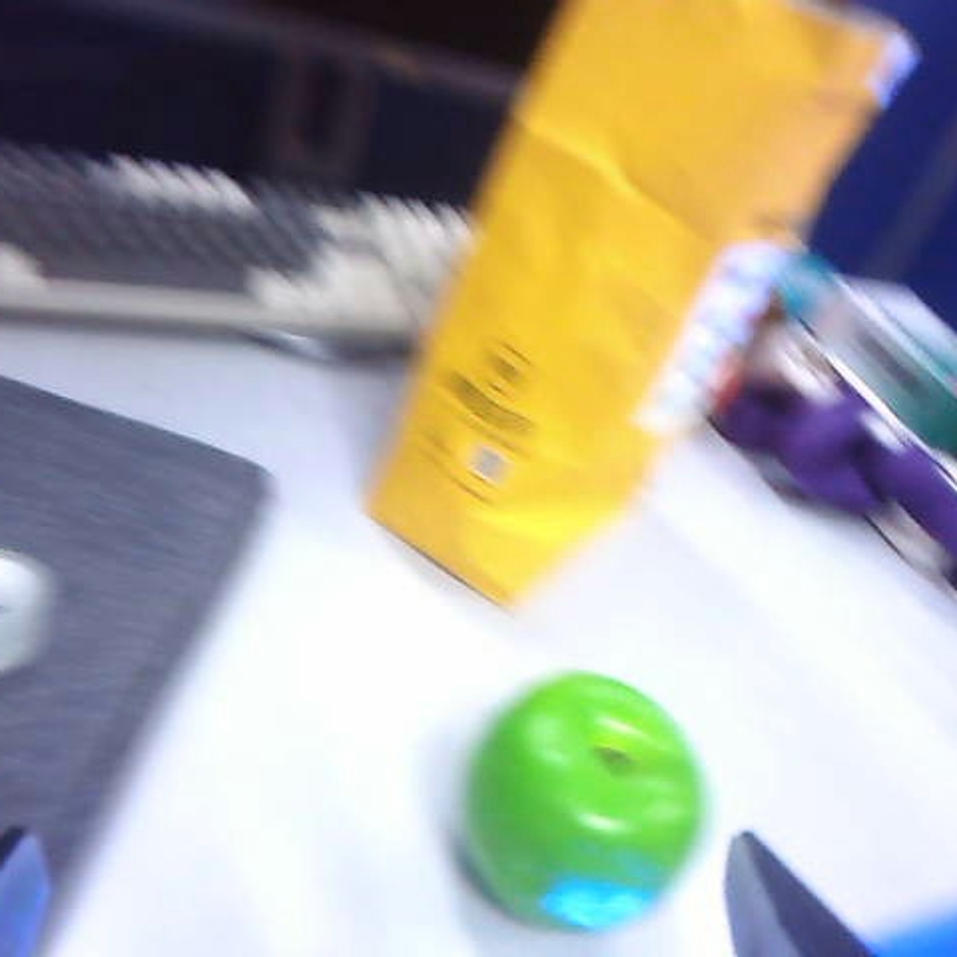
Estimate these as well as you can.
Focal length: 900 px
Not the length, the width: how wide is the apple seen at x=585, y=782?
Approx. 7.0 cm
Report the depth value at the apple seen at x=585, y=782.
Approx. 27.2 cm
